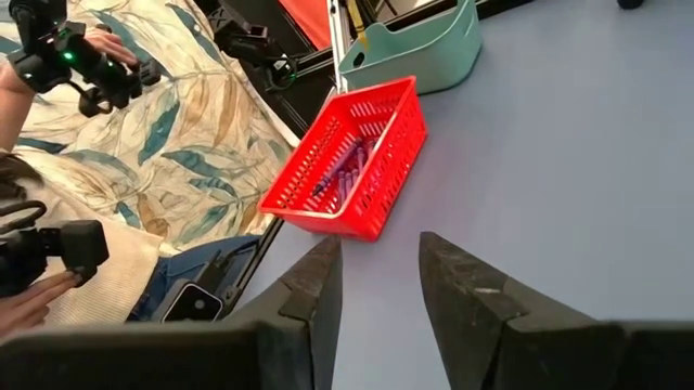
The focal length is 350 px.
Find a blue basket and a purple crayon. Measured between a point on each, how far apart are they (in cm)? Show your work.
Blue basket: pixel (429, 50), depth ≈ 32.8 cm
Purple crayon: pixel (345, 156), depth ≈ 37.6 cm
Gap in the image plane ≈ 12.3 cm
Depth gap = 37.6 - 32.8 = 4.8 cm
Total distance = √(gap in the image plane² + depth gap²) = √(12.3² + 4.8²) = 13.2 cm
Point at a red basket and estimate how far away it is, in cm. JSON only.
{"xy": [372, 114], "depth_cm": 35.9}
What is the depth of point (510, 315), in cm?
6.0
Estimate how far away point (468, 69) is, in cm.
35.5
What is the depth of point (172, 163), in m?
1.809
